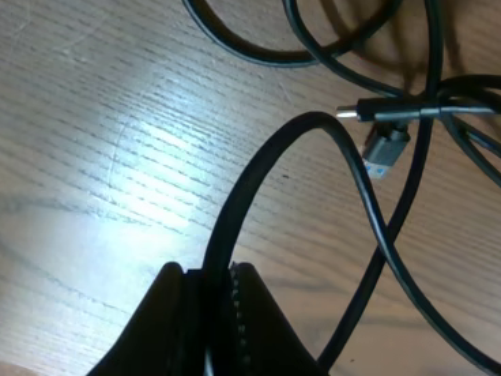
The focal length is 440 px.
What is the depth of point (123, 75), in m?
0.197
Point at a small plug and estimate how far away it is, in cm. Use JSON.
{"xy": [387, 139], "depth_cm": 19.3}
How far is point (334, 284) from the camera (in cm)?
25.1
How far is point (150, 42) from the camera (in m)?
0.189
